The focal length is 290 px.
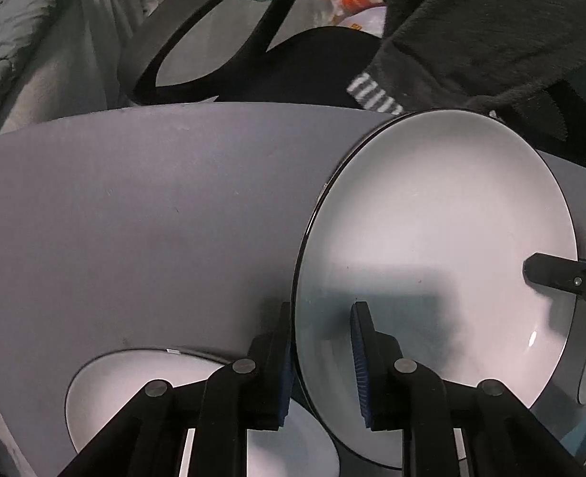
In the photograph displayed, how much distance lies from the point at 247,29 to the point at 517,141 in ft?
3.163

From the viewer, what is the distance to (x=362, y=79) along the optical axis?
1.137 feet

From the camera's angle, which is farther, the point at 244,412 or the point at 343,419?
the point at 343,419

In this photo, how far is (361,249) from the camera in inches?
4.70

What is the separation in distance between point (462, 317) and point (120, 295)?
18.2cm

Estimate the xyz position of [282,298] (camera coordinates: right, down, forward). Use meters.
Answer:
(-0.005, 0.030, 0.144)

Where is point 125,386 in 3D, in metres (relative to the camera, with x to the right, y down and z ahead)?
(-0.092, 0.079, 0.124)

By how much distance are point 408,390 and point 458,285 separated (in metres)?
0.089

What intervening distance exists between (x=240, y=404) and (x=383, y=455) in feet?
0.285

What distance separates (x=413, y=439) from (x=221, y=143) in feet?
0.466

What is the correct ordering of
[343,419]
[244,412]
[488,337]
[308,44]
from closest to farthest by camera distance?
[244,412], [343,419], [488,337], [308,44]

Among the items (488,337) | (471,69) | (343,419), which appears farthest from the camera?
(471,69)

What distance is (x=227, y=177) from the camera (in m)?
0.139

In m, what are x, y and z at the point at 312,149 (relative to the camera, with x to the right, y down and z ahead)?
(0.009, -0.045, 0.143)

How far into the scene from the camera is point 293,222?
14.3 cm

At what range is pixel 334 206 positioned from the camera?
0.354ft

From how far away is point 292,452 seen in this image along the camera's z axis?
13.8 cm

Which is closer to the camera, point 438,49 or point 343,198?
point 343,198

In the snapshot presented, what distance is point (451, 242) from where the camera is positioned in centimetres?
12.6

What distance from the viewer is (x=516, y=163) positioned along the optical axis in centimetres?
10.8

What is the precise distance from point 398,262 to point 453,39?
331mm

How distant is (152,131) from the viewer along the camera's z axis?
13.4 centimetres
